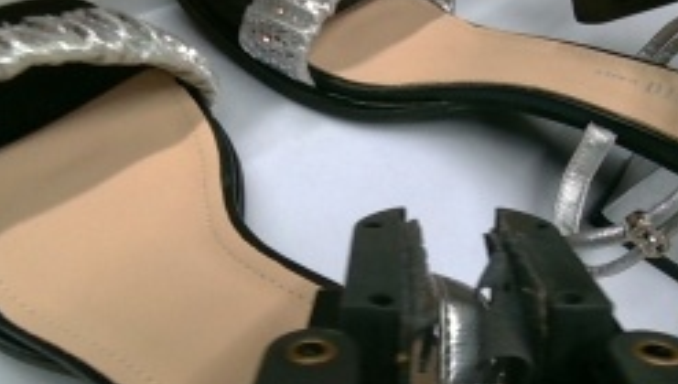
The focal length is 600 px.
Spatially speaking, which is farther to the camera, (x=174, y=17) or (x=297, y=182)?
(x=174, y=17)

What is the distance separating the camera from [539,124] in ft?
0.829

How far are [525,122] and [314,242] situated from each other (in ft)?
0.385

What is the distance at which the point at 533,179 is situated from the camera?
0.228 meters

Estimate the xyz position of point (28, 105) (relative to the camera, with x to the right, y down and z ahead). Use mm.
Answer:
(-87, -24, 180)

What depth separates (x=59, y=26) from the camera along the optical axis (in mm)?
161

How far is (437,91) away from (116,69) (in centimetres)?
10.9

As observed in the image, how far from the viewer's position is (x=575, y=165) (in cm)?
19.6

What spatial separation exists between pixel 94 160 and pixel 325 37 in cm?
10.3

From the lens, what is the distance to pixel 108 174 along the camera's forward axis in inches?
6.87

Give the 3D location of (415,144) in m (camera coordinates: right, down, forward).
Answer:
(0.030, -0.018, 0.231)

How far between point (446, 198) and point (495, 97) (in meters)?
0.042

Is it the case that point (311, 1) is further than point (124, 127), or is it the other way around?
point (311, 1)

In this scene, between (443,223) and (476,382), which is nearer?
(476,382)

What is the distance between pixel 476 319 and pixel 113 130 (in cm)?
13.7

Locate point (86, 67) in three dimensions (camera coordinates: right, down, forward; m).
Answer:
(-0.075, -0.037, 0.191)

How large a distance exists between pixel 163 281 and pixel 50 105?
72mm

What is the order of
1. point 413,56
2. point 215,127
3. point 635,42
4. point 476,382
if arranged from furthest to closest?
point 635,42, point 413,56, point 215,127, point 476,382

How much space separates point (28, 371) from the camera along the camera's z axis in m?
0.150

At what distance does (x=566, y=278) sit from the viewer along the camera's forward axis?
83 millimetres

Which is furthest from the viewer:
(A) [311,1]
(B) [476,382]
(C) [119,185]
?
(A) [311,1]

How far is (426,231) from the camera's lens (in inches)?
7.91

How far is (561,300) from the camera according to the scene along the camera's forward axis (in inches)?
3.02
